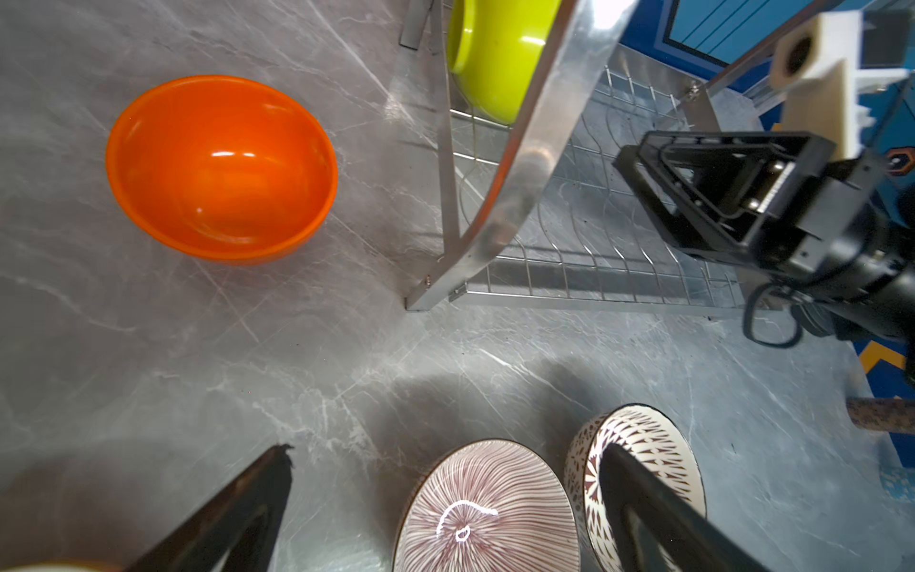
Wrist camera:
Query: Starting at the steel dish rack seen at (551,241) in the picture, would you move down or up to reach the lattice-patterned bowl seen at (636,427)?
A: down B: up
Result: A
Query: To bring the orange bowl seen at (220,159) over to the lattice-patterned bowl seen at (636,427), does the robot need to move it down or up in the image?
A: up B: down
Result: B
Query: Which side of the image would the lattice-patterned bowl seen at (636,427) move toward on its way to the orange bowl seen at (220,159), the left or the right?
A: right B: left
Result: B
Query: In the picture, would the orange bowl seen at (220,159) be moved right or left to get to the steel dish rack seen at (551,241)?
A: right B: left
Result: A
Query: In comparison to the orange bowl seen at (220,159), how is the steel dish rack seen at (551,241) placed relative to the camera: farther or closer?
A: closer B: farther
Result: B
